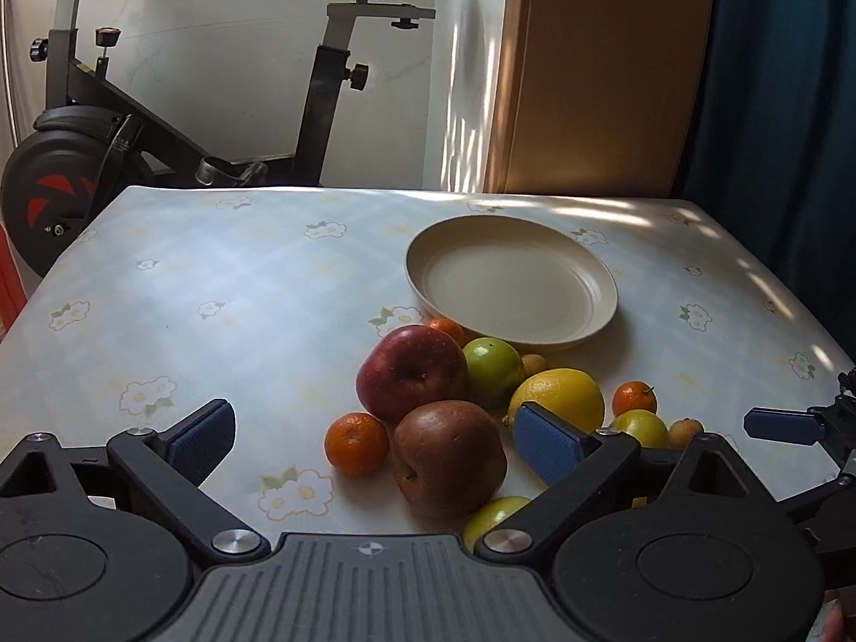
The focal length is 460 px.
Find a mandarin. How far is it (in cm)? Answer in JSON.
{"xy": [356, 444], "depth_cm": 25.2}
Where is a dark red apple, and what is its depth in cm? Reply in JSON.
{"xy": [450, 456], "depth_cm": 21.5}
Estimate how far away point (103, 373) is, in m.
0.320
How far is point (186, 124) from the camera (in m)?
1.104
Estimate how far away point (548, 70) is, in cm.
52.4
